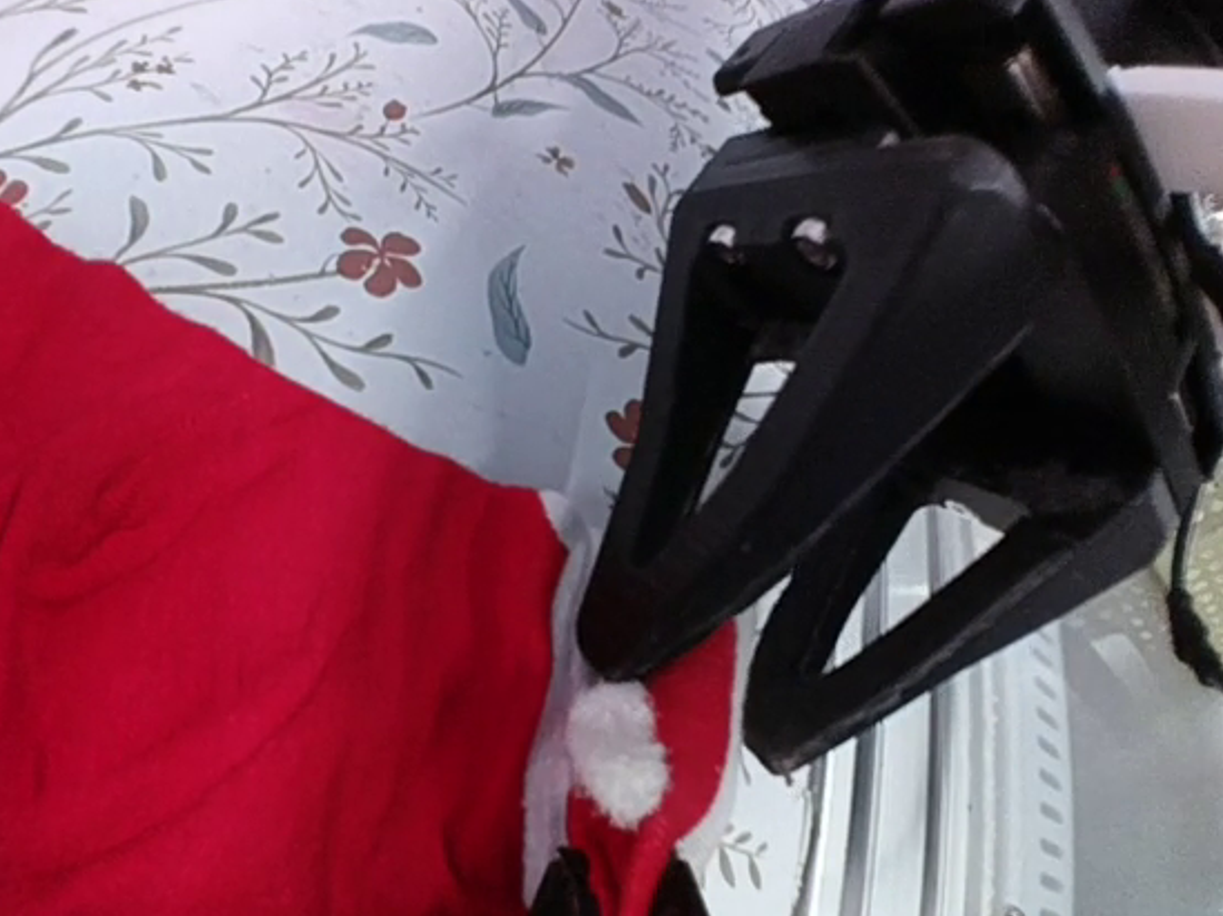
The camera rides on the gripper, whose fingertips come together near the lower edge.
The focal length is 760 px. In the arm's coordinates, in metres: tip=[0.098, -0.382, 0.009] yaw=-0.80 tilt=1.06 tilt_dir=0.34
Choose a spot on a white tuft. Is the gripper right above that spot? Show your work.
White tuft: pixel (618, 758)
Where the gripper would land: (562, 885)
Offset right in the picture ≈ -0.012 m, ignoring height (the point only appears right of the landing spot because of the viewpoint)
Offset up in the picture ≈ 0.016 m
Picture right, in the arm's axes = (cos(yaw), sin(yaw)) = (cos(-0.80), sin(-0.80)) = (0.697, -0.717)
Picture up, in the arm's axes = (-sin(yaw), cos(yaw)) = (0.717, 0.697)
Move = offset right × picture right + offset up × picture up = -0.012 × (0.697, -0.717) + 0.016 × (0.717, 0.697) = (0.003, 0.020) m
New position = tip + move = (0.098, -0.382) + (0.003, 0.020) = (0.101, -0.362) m
Distance to move = √(0.003² + 0.020²) = 0.02022 m
Lined up (within 0.02 m)? 0.02022 ≥ 0.02, so no
